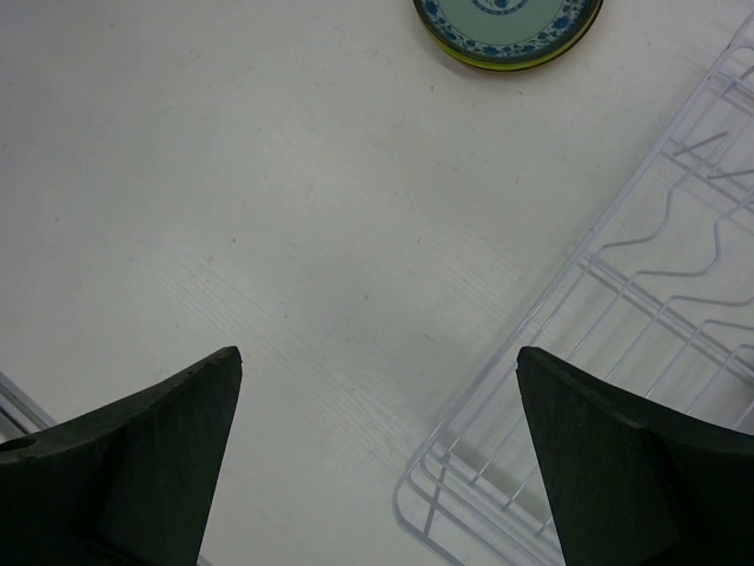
Prompt: After a vertical flip of this frame, where would the rack at [648, 309] appear: right or left?
Response: right

Prompt: Which side of centre, left or right, is the only one the part of the rack at [648, 309] is present in?
Response: right

